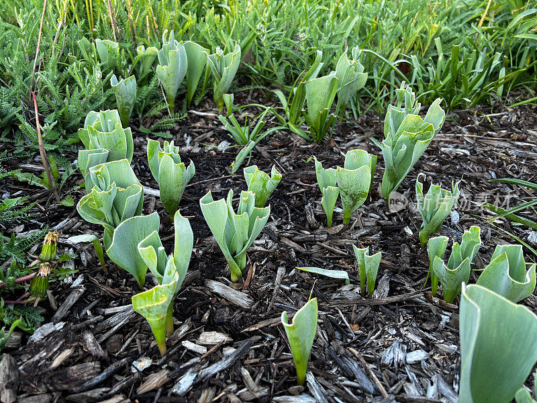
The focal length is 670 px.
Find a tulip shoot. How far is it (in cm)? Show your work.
Position in the image: (407, 137)
Endpoints: (385, 199), (415, 94)
Apparent size = sqrt((415 - 385)**2 + (199 - 94)**2) = 109 px
Actual size ~ 12.5 cm
Distance from the camera = focal length * actual size / apparent size = 670 * 12.5 / 109 = 76.8 cm
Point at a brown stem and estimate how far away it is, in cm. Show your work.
Position in the image: (41, 149)
Endpoints: (45, 0), (58, 201)
Apparent size = sqrt((58 - 45)**2 + (201 - 0)**2) = 201 px
Actual size ~ 23.0 cm
Distance from the camera = focal length * actual size / apparent size = 670 * 23.0 / 201 = 76.7 cm
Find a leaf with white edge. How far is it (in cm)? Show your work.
Position in the image: (301, 336)
Endpoints: (298, 383), (308, 301)
Apparent size = sqrt((308 - 298)**2 + (383 - 301)**2) = 83 px
Actual size ~ 6.7 cm
Distance from the camera = focal length * actual size / apparent size = 670 * 6.7 / 83 = 54.1 cm
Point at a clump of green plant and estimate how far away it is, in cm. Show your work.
Position in the image: (166, 277)
Endpoints: (160, 352), (176, 211)
Apparent size = sqrt((176 - 160)**2 + (352 - 211)**2) = 142 px
Actual size ~ 11.8 cm
Distance from the camera = focal length * actual size / apparent size = 670 * 11.8 / 142 = 55.7 cm
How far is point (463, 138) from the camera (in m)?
1.006
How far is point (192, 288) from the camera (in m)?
0.687
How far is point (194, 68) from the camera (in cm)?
97.3
